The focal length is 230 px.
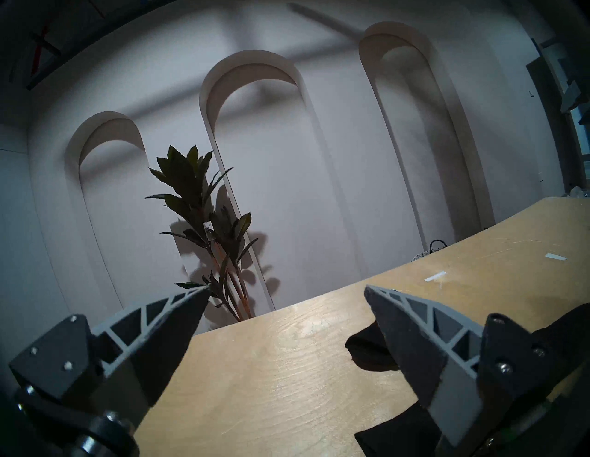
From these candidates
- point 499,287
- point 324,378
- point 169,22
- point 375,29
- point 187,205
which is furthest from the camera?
point 375,29

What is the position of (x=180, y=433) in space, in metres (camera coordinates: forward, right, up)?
(0.223, -0.137, -0.256)

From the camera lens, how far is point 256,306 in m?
1.686

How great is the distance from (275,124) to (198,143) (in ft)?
2.060

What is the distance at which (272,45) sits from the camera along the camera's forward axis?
1549 mm

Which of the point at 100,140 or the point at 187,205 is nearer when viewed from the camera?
the point at 187,205

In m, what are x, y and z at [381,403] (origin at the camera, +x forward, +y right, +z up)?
(0.200, 0.092, -0.178)

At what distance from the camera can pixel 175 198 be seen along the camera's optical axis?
1328mm

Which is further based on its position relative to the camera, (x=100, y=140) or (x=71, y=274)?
(x=100, y=140)

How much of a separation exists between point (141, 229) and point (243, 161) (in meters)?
1.025

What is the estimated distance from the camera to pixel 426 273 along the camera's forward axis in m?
0.421

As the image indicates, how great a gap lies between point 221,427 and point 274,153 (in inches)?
69.94

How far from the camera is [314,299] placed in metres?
0.485

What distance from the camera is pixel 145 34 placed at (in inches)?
57.92

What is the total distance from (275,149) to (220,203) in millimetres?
630

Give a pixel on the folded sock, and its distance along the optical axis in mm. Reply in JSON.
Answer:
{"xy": [363, 351], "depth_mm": 257}

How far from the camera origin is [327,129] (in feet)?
5.308

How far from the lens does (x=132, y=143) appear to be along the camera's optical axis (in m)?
1.708
